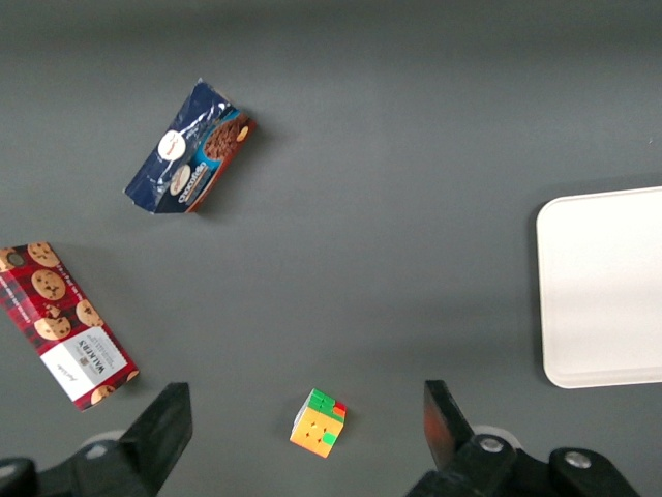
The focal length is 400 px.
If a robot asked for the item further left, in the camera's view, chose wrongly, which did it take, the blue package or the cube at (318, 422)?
the cube
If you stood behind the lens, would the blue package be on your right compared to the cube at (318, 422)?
no
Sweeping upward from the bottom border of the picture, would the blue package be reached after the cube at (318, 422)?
yes
